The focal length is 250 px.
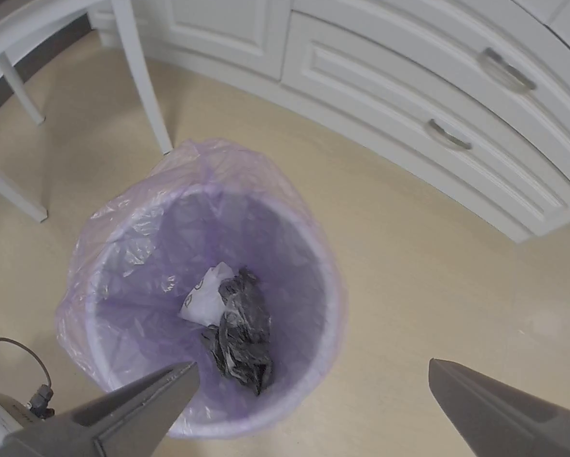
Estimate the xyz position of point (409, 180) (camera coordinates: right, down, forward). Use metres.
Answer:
(0.320, -0.127, 0.593)

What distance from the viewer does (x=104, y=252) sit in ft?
0.68

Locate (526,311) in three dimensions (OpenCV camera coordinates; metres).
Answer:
(0.659, 0.222, 0.479)

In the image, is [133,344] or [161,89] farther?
[161,89]

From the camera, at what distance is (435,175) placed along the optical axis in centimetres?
55.8

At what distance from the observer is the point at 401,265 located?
1.627ft

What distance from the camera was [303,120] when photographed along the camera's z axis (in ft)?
2.08

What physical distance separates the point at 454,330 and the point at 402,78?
0.54 meters

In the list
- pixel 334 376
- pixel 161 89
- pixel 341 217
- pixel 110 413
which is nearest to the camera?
pixel 110 413

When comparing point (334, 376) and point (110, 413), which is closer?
point (110, 413)

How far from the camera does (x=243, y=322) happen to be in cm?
28.0

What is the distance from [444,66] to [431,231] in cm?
36.2

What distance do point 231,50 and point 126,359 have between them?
65.8cm

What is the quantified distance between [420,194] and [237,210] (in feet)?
1.69

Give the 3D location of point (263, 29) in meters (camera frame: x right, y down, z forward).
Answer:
(-0.054, -0.430, 0.463)

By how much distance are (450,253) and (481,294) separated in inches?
5.25

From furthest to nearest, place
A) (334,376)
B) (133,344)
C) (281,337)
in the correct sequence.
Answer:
(334,376), (281,337), (133,344)

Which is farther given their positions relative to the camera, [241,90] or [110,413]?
[241,90]

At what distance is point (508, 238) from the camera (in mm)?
563

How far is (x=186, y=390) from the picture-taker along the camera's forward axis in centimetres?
7.7

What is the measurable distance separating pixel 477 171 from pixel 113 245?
0.67 meters

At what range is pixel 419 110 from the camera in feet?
1.46

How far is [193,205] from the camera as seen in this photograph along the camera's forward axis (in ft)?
0.81
